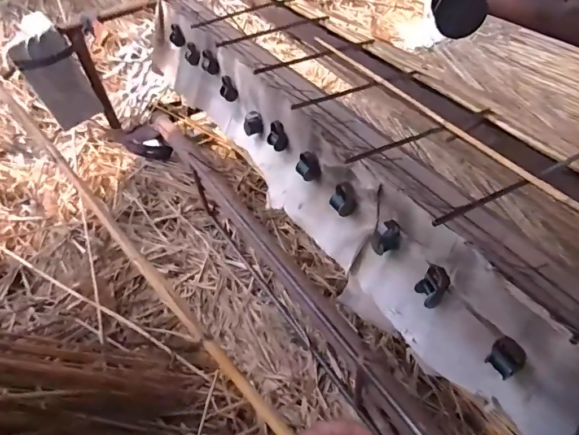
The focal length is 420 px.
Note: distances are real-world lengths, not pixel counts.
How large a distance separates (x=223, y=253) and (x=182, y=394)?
0.568 meters

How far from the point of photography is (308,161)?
1.096 meters

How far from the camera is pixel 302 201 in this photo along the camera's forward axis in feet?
3.986

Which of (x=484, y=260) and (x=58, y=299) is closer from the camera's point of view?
(x=484, y=260)

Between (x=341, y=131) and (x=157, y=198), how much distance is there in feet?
3.627

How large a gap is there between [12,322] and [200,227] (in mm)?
730

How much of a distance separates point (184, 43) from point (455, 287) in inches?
55.55

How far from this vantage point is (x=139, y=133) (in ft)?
6.317

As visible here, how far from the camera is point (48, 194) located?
176.3 centimetres

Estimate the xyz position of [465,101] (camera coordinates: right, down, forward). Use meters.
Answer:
(0.306, -0.202, 0.730)

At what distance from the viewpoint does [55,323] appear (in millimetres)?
1395

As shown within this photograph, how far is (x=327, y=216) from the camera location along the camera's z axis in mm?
1157

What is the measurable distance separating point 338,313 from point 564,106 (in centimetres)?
168.4

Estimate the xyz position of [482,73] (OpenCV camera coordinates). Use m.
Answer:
(1.070, -0.797, 2.331)

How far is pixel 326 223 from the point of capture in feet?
3.800

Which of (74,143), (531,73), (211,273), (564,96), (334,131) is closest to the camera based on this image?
(334,131)

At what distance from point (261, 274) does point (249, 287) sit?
0.070 m

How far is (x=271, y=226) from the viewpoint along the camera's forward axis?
1.778 meters

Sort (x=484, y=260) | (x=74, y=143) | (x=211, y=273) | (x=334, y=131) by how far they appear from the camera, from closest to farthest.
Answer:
(x=484, y=260)
(x=334, y=131)
(x=211, y=273)
(x=74, y=143)

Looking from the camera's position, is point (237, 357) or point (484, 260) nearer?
point (484, 260)

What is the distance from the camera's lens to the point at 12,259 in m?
1.557

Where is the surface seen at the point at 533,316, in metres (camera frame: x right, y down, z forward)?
(0.381, 0.155, 0.656)

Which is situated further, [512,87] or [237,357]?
[512,87]
